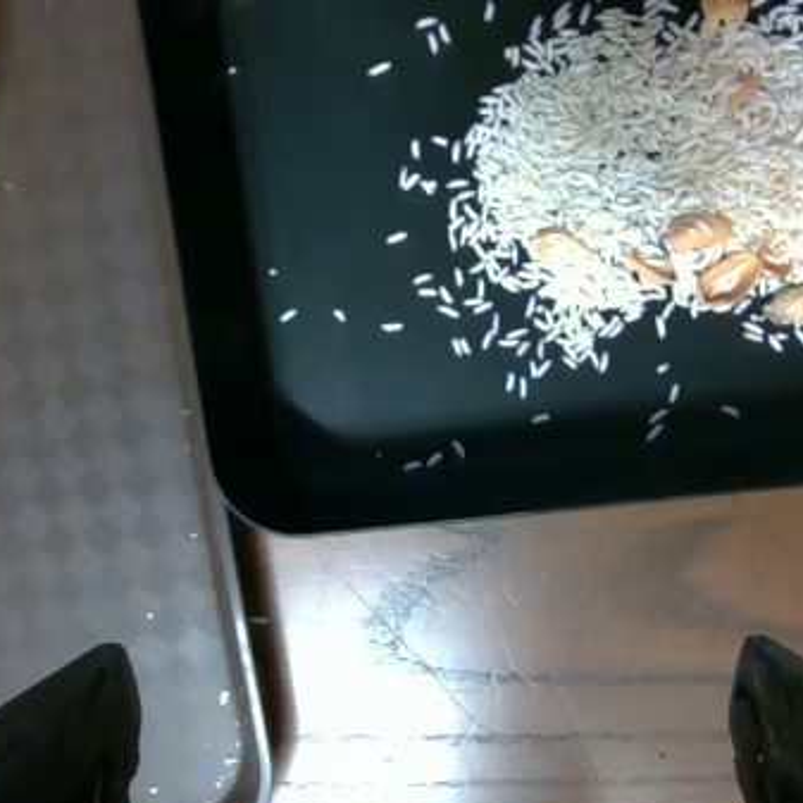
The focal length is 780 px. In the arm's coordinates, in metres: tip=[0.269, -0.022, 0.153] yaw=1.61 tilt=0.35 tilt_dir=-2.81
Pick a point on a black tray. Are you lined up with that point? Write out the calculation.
Black tray: pixel (339, 401)
Where the gripper would land: (470, 497)
Gap right in the picture ≈ -0.045 m
Gap up in the picture ≈ 0.028 m
Picture right, in the arm's axes = (cos(yaw), sin(yaw)) = (cos(1.61), sin(1.61)) = (-0.039, 0.999)
Picture up, in the arm's axes = (-sin(yaw), cos(yaw)) = (-0.999, -0.039)
Move = gap right × picture right + gap up × picture up = -0.045 × (-0.039, 0.999) + 0.028 × (-0.999, -0.039) = (-0.026, -0.046) m
Goal = tip + move = (0.269, -0.022) + (-0.026, -0.046) = (0.243, -0.068) m
Length of the move = √((-0.026)² + (-0.046)²) = 0.053 m
Lined up (within 0.02 m)? 0.053 ≥ 0.02, so no
